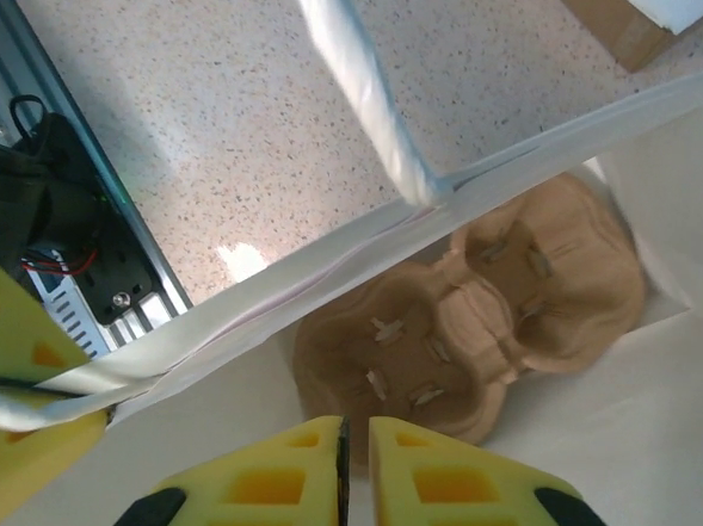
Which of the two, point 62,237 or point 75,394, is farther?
point 62,237

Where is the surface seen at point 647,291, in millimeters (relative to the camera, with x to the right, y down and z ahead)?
(194, 19, 304)

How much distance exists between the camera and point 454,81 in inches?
14.19

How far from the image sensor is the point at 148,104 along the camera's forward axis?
1.375 ft

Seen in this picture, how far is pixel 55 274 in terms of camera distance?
439 mm

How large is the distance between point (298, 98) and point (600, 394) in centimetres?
31.3

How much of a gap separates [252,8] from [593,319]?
362 mm

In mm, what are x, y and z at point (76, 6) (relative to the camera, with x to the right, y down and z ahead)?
(-260, -243, 438)

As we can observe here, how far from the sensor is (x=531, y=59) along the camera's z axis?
13.70 inches

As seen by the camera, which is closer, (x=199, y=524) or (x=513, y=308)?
(x=199, y=524)

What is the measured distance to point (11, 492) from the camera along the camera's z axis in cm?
7.7

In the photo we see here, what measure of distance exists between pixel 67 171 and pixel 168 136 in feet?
0.325

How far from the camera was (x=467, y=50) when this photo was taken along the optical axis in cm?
35.9

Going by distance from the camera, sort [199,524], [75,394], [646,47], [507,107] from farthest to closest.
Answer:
[507,107], [646,47], [75,394], [199,524]

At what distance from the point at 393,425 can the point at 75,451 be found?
0.060 meters

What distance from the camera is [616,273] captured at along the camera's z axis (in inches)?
11.39

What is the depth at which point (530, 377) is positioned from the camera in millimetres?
319

